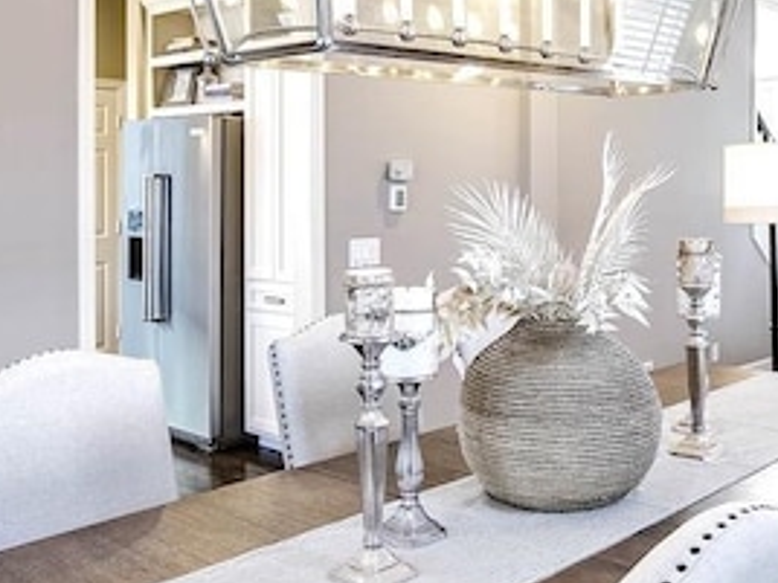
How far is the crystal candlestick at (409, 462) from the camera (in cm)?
176.4
